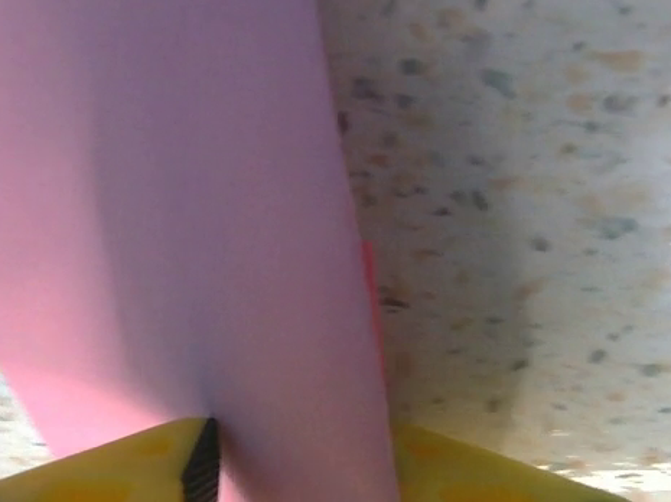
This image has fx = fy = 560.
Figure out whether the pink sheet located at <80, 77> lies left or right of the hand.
Left.
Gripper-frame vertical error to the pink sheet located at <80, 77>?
Up by 5.8 cm.
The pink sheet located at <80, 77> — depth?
Approximately 7.7 cm.
